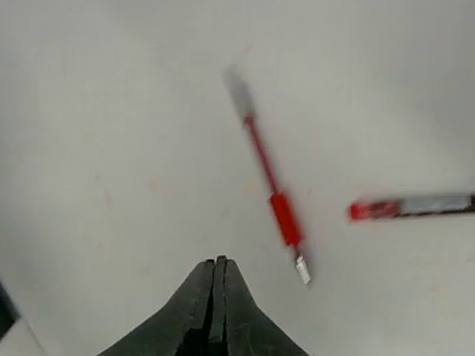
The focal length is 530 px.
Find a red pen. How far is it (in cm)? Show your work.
Pixel: (291, 234)
Edge pixels: (230, 68), (309, 283)
Span in pixels = √((309 - 230)² + (283 - 68)²) = 229 px
Actual span ≈ 13.2 cm
Distance from the camera = focal length × actual span / span in pixels = 530 × 13.2 / 229 = 30.6 cm
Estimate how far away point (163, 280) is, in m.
0.341
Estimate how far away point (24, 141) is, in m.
0.403
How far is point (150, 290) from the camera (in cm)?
34.7
